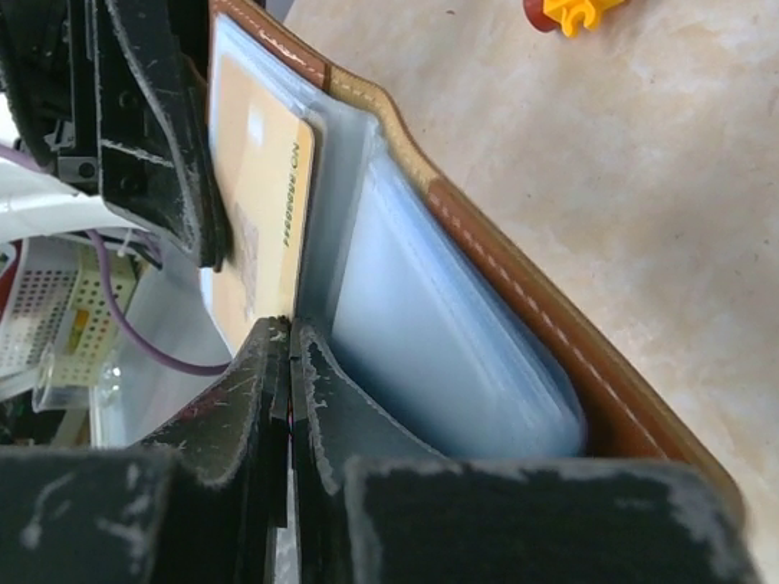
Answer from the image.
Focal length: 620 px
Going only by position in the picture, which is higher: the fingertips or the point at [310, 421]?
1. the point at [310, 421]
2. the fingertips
2
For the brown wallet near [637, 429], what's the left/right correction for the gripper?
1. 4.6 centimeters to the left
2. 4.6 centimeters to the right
2
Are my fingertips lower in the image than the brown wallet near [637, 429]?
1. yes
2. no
2
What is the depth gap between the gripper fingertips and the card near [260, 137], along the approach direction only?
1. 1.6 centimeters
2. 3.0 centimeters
2
